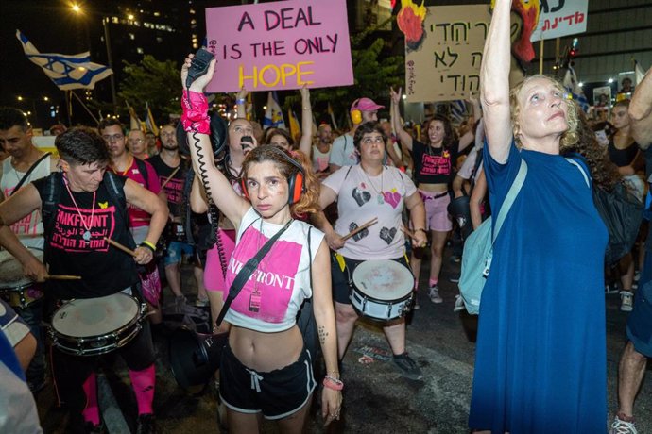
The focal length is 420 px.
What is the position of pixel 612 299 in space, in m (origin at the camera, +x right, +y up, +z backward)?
(3.93, -1.13, -5.79)

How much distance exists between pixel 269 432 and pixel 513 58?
4.77m

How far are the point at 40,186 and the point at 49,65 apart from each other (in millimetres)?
7525

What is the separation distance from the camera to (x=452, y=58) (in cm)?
690

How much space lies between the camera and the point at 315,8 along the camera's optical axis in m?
5.32

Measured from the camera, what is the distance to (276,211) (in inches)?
88.4

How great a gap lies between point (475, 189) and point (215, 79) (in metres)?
3.54

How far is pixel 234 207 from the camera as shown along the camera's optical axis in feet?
7.84

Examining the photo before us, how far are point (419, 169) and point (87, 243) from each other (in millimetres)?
4593

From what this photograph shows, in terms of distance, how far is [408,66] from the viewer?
6.93m

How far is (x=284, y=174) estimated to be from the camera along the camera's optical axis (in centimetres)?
228

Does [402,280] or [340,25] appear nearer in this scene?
[402,280]

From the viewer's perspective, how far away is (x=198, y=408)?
12.1ft

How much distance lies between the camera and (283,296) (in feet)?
7.23

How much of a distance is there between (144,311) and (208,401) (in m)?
1.25

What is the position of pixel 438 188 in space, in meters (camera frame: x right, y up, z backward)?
(1.66, 0.42, -6.22)

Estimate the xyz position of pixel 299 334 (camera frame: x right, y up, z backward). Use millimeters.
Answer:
(-153, -668, -2396)

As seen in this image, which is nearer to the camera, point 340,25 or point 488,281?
point 488,281

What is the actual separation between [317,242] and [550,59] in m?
34.4

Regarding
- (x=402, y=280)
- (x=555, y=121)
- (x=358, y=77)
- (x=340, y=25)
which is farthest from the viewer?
(x=358, y=77)

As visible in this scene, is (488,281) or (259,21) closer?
(488,281)

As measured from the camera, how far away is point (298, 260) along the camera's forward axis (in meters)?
2.23

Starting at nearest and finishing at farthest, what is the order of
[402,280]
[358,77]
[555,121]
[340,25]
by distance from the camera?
[555,121] < [402,280] < [340,25] < [358,77]
